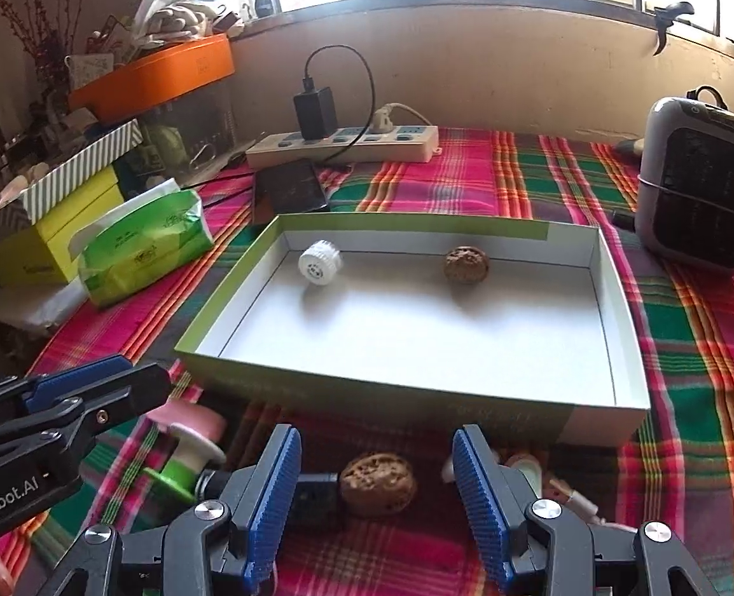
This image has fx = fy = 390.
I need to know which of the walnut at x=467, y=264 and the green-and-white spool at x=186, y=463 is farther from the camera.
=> It's the walnut.
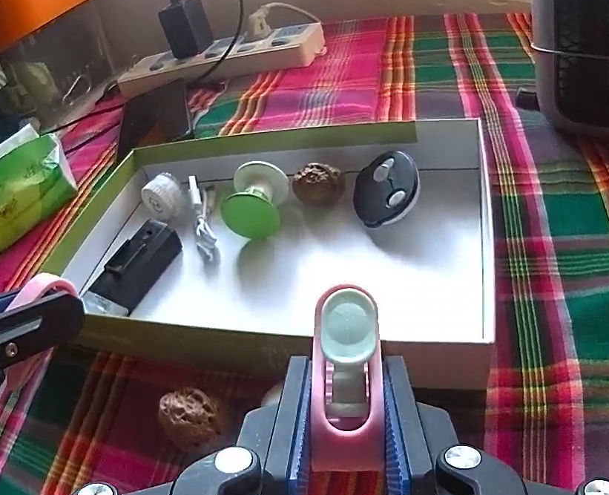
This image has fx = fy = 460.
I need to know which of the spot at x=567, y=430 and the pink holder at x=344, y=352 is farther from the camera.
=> It's the spot at x=567, y=430.
